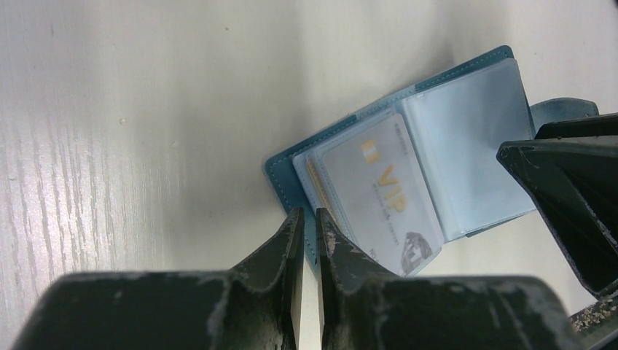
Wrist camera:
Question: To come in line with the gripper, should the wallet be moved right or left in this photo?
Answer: left

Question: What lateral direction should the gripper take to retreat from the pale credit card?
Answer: left

